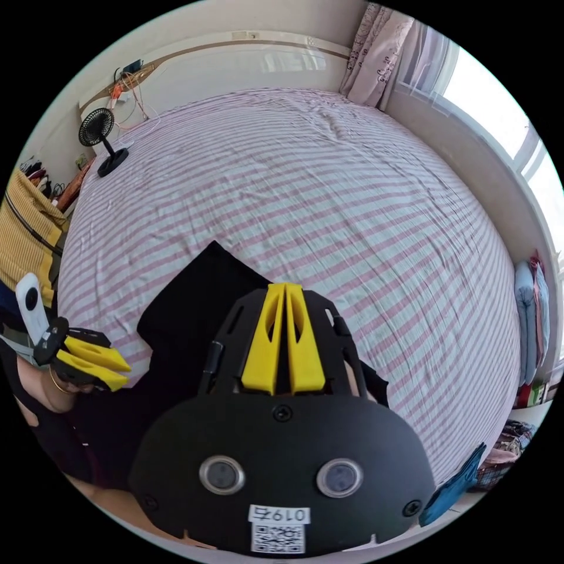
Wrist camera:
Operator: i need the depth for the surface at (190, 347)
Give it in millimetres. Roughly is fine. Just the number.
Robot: 221
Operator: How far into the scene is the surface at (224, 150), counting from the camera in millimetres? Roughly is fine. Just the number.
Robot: 393
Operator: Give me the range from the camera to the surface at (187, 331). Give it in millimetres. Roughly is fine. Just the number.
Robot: 230
